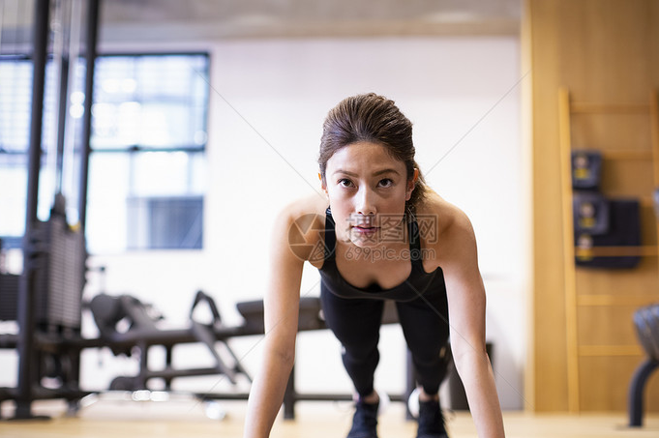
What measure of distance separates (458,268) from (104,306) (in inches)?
127

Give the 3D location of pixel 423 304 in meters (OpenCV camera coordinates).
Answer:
(0.25, 0.22, 1.90)

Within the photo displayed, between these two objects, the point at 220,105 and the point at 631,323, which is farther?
the point at 631,323

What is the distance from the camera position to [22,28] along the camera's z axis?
19.9ft

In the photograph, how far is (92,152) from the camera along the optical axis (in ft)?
20.5

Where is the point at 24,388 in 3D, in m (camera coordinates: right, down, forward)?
(-1.50, 0.83, 3.63)

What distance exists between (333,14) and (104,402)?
3.43 meters

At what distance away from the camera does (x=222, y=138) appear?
4.04 meters

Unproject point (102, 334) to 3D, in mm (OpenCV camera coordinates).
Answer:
(-1309, 665, 4236)

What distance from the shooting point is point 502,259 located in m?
5.36

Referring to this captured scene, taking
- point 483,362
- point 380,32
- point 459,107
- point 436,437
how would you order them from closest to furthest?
1. point 483,362
2. point 436,437
3. point 459,107
4. point 380,32

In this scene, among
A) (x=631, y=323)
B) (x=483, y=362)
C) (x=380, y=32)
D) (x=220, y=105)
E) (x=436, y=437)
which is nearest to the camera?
(x=483, y=362)

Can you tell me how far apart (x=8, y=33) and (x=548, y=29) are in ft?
14.3

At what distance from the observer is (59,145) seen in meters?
4.48

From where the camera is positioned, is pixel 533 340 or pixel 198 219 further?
pixel 198 219

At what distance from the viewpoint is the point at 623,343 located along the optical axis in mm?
4761

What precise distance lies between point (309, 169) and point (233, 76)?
14.2 feet

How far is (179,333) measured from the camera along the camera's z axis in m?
4.05

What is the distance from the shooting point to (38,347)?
3914 mm

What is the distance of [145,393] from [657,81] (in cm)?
399

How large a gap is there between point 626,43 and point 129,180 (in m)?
4.04

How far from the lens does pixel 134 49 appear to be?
6.13m
